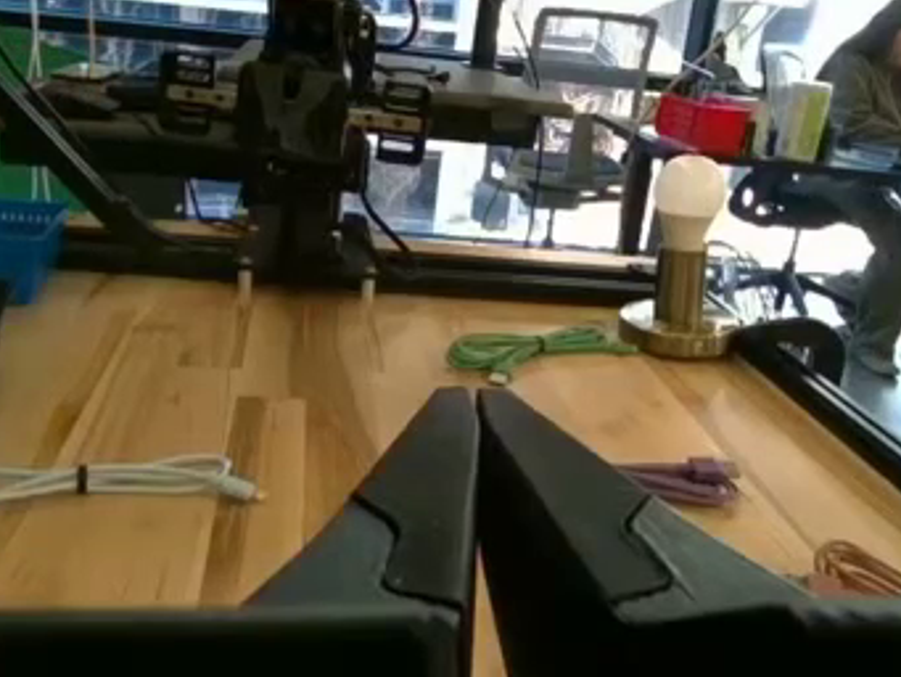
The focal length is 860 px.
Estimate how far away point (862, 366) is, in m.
3.18
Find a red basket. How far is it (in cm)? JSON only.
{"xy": [706, 125], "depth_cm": 241.3}
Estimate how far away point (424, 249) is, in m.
0.85
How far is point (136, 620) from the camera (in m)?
0.04
